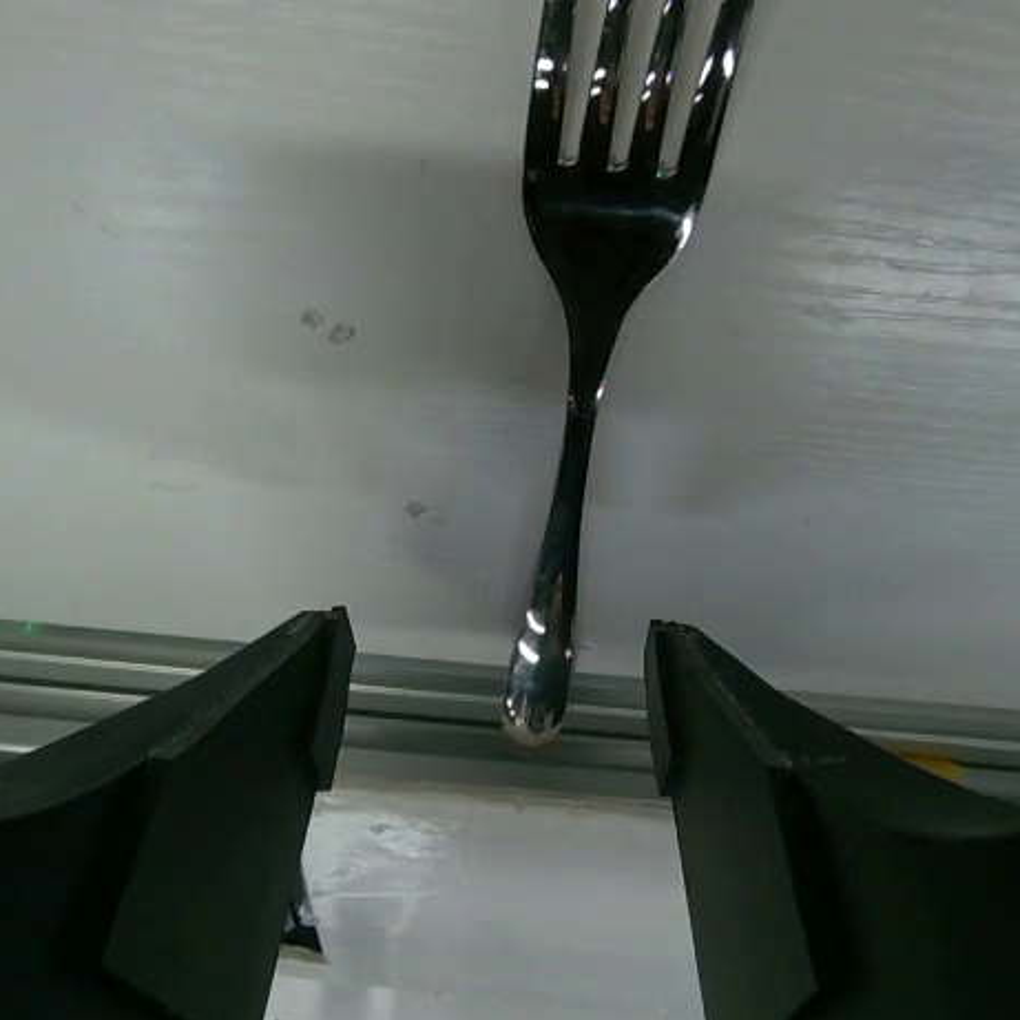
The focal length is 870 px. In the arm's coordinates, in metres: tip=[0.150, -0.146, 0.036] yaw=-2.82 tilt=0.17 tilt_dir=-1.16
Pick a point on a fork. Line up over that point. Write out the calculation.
Fork: pixel (607, 222)
Spot straight below the gripper: (499, 527)
Gap right in the image ≈ 0.017 m
Gap up in the image ≈ 0.063 m
Image right, in the arm's axes = (cos(yaw), sin(yaw)) = (cos(-2.82), sin(-2.82)) = (-0.949, -0.316)
Image up, in the arm's axes = (-sin(yaw), cos(yaw)) = (0.316, -0.949)
Move = gap right · image right + gap up · image up = 0.017 · (-0.949, -0.316) + 0.063 · (0.316, -0.949) = (0.004, -0.065) m
New position = tip + move = (0.150, -0.146) + (0.004, -0.065) = (0.154, -0.211) m
Length of the move = √(0.004² + (-0.065)²) = 0.065 m
Lined up already (within 0.02 m)? 0.065 ≥ 0.02, so no
